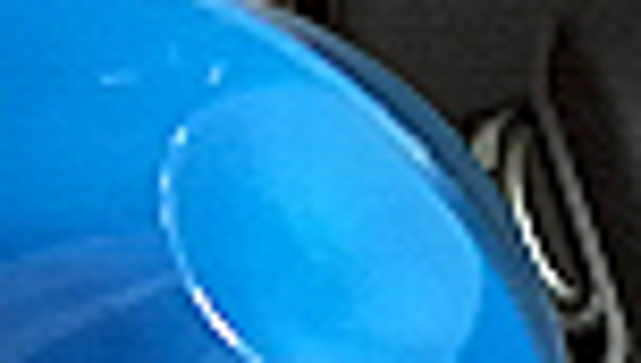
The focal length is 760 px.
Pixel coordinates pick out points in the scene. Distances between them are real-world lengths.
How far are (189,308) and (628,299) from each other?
28.6 cm

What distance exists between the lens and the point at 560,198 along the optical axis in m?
0.402

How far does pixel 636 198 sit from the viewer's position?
1.352 feet

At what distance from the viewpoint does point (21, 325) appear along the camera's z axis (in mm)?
212

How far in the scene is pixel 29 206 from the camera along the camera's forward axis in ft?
0.670

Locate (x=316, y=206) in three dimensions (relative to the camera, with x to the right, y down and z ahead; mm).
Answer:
(-1, 6, 190)

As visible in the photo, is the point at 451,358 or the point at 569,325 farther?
the point at 569,325

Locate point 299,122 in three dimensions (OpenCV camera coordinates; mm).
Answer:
(-4, -14, 182)

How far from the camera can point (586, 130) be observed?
1.410 feet

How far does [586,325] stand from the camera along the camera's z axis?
40.7 centimetres

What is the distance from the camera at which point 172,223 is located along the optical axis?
21.1cm

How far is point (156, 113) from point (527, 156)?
0.825 ft

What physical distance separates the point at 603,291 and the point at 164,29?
0.310 meters

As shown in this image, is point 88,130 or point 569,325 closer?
point 88,130

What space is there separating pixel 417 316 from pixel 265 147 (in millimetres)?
55

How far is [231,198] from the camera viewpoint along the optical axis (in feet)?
0.658

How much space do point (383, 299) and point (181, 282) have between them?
0.060m

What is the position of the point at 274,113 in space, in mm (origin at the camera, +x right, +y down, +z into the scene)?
(-10, -16, 183)

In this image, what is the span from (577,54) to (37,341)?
334 millimetres

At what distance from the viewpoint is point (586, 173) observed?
414mm
